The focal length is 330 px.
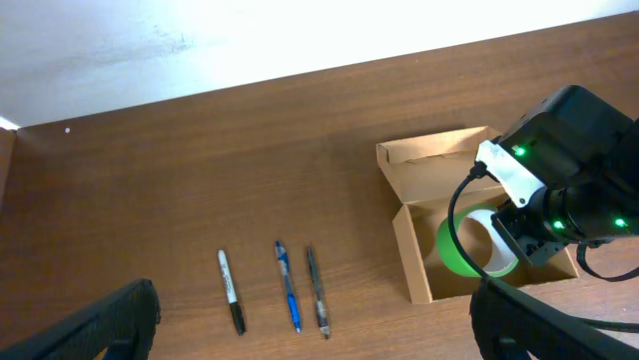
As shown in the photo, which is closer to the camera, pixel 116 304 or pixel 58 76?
pixel 116 304

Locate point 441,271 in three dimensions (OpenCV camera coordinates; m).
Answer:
(0.190, 0.143, 0.510)

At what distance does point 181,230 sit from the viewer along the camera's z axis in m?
0.562

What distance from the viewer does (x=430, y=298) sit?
40.8 cm

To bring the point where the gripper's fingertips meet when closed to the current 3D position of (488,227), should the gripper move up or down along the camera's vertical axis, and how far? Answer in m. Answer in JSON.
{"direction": "down", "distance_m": 0.027}

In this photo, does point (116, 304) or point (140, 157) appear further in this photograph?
point (140, 157)

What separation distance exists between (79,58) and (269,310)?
1.702ft

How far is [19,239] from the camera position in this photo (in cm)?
57.3

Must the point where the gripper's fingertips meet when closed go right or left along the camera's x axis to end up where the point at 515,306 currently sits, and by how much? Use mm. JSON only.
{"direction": "right", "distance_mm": 47}

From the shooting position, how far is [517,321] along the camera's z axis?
0.075 metres

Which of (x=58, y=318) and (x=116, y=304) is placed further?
(x=58, y=318)

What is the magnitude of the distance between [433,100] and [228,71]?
40.1 centimetres

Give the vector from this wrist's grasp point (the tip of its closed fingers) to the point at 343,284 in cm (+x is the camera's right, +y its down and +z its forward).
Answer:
(3.7, 13.1, 42.0)

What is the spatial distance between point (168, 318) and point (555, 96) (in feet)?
1.881

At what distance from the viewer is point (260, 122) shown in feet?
2.070

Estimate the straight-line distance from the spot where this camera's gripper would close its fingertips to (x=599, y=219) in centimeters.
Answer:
26.2

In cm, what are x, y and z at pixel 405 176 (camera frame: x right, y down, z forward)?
(13.5, -0.7, 51.9)

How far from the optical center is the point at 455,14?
23.37 inches

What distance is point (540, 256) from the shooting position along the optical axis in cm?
33.1

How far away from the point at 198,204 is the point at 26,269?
1.017 feet

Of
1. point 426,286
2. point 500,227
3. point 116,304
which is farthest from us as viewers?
point 426,286

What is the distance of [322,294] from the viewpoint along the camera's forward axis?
1.678ft

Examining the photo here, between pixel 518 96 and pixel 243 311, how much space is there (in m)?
0.631

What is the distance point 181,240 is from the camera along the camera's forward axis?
21.89 inches

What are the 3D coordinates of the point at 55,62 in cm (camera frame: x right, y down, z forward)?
(-44.1, -19.6, 53.2)

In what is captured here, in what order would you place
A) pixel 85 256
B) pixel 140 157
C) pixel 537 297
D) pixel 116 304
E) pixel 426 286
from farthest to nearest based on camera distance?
pixel 140 157 → pixel 85 256 → pixel 537 297 → pixel 426 286 → pixel 116 304

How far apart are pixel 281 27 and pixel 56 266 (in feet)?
1.848
